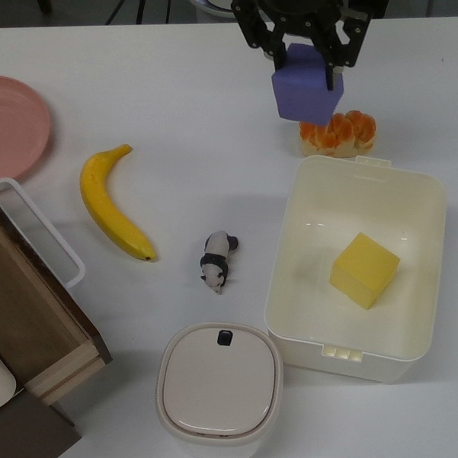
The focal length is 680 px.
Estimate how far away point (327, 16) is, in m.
0.647
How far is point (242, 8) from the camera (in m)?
0.672
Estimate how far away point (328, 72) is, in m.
0.715
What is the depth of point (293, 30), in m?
0.678
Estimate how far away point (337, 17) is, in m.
0.647
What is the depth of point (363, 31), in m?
0.647
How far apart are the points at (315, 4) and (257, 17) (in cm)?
10.3
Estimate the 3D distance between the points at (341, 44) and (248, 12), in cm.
10.0
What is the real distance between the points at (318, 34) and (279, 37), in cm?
4.5
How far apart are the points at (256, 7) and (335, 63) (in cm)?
9.7
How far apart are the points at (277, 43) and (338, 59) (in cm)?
6.5
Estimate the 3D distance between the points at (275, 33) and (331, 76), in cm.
7.7
